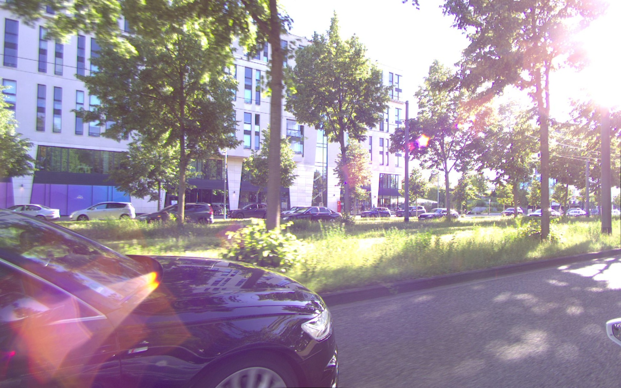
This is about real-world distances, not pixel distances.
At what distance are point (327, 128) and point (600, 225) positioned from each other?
15.0 meters

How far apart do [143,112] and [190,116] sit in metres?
2.64

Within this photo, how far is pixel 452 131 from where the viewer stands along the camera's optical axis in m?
25.5

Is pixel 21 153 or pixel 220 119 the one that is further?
pixel 21 153

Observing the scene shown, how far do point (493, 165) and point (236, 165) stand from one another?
30.2 meters

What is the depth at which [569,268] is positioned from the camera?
291 inches

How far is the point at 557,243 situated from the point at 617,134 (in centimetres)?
1013

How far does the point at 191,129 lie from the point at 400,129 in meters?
14.8

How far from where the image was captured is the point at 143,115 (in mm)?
14695

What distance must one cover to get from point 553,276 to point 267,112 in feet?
21.3

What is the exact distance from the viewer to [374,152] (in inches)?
2144

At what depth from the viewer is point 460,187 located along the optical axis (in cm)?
4508

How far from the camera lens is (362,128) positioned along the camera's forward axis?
72.5ft

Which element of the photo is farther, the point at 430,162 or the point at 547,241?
the point at 430,162

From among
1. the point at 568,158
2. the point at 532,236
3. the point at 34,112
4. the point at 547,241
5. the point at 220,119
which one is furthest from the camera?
the point at 568,158

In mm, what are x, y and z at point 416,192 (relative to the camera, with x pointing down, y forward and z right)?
(-428, 40644, 13249)

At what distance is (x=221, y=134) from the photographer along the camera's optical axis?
56.4 feet

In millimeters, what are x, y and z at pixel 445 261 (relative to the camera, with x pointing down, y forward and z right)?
(1264, 6483, 2705)

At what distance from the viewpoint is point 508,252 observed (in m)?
8.17

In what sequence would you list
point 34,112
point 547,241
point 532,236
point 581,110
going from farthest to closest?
point 34,112 → point 581,110 → point 532,236 → point 547,241

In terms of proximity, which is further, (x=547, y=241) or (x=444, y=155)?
(x=444, y=155)

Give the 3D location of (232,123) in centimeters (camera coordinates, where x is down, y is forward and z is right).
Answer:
(-363, 1661, -420)

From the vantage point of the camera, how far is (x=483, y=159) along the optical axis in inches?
1164
